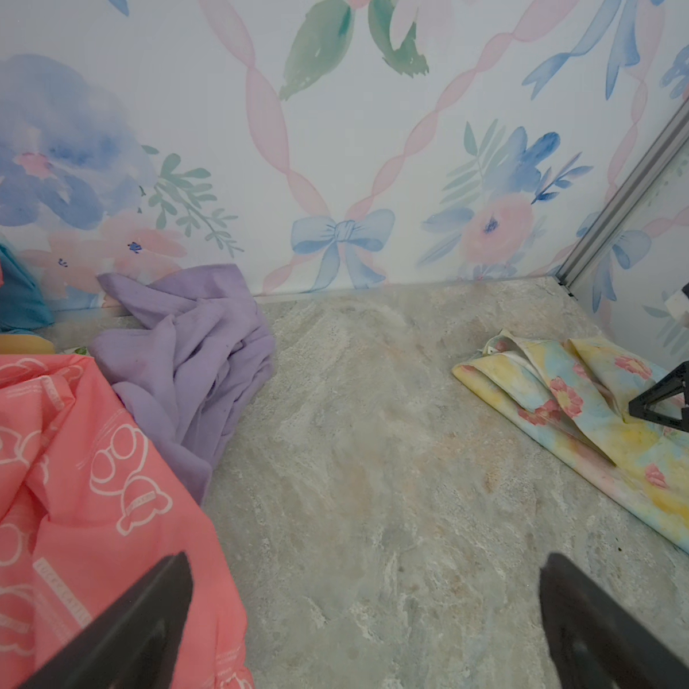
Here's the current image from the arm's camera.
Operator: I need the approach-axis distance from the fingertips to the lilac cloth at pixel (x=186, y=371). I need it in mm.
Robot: 213 millimetres.
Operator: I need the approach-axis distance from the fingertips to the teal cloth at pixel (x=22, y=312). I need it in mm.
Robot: 293 millimetres.
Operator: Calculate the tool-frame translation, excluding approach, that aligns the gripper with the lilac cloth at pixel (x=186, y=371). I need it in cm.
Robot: 14.0 centimetres to the left, then 6.4 centimetres down.
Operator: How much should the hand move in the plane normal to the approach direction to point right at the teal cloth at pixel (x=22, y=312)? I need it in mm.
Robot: 326 millimetres to the left, then 45 millimetres down.
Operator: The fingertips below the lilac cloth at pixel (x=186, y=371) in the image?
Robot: Yes.
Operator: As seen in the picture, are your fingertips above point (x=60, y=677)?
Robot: Yes.
